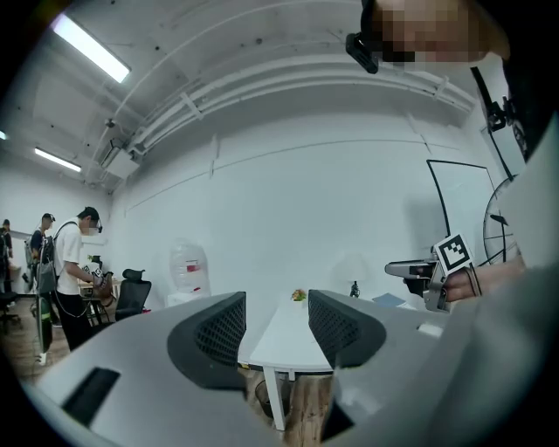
The distance between the camera and the spot at 279,340 comes out to 54 centimetres.
Seen from the camera, the spot at 195,269 lies at a depth of 110 centimetres.
The estimated distance from the spot at 375,278 to the spot at 354,120 is 167 centimetres.
